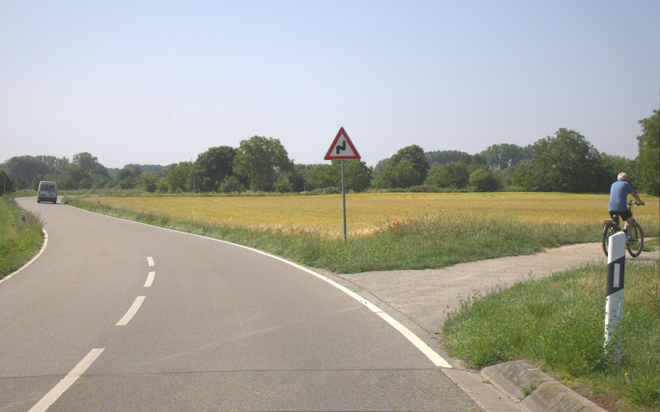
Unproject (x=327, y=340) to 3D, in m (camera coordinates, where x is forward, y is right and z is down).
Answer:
(11.73, -0.01, 1.37)

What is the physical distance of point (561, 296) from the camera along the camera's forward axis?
44.4ft

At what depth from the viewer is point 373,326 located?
1295cm

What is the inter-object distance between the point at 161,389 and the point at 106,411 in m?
0.97

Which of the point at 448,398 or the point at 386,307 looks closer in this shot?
the point at 448,398

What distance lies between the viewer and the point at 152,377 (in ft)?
31.6

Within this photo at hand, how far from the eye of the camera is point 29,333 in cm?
1308

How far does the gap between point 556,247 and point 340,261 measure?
5.48m

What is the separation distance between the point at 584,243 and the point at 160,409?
2050cm

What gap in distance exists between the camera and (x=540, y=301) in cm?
1332

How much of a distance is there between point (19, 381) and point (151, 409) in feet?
6.17

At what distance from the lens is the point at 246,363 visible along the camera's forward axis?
10.4 m

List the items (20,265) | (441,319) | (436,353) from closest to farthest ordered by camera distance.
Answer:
(436,353)
(441,319)
(20,265)

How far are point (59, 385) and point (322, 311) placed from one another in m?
5.64

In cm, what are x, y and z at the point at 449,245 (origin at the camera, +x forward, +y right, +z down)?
(2220, 229, 82)

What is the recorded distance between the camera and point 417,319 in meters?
13.7

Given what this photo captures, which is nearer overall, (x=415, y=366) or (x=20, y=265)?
(x=415, y=366)

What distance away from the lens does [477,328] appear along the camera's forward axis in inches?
447

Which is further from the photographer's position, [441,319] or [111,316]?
[111,316]

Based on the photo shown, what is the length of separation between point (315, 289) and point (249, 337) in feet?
19.2

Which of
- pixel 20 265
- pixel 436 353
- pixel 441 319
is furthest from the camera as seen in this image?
pixel 20 265

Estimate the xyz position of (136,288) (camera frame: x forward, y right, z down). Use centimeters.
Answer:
(1929, -314, 141)

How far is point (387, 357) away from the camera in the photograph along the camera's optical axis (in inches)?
417
